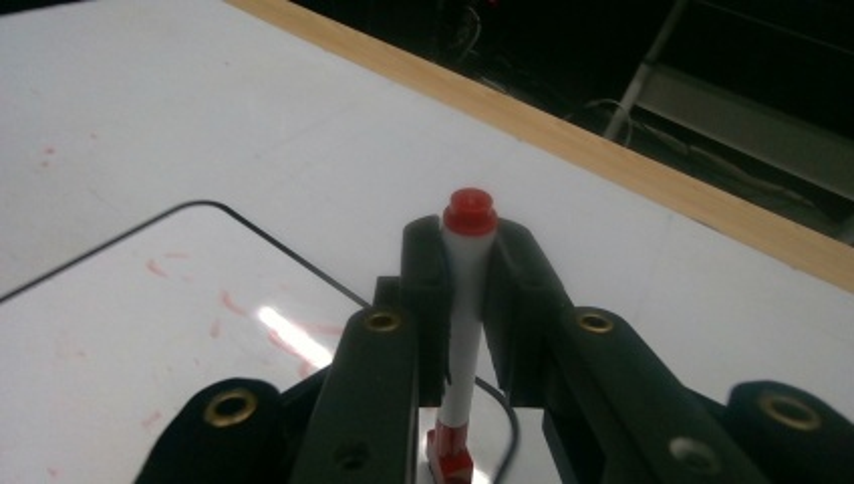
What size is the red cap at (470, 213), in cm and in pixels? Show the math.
Physical size ≈ 1.0 cm
Endpoints: (470, 188), (470, 234)
Size in pixels = 234 - 188 = 46 px
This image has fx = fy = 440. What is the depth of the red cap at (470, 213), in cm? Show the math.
Distance = focal length × physical size / size in pixels = 440 × 1.0 / 46 = 9.6 cm
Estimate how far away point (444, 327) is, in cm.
7.9
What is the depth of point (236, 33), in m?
0.392
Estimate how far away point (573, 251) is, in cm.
26.1
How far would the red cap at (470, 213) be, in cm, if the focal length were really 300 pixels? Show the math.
Distance = focal length × physical size / size in pixels = 300 × 1.0 / 46 = 6.5 cm
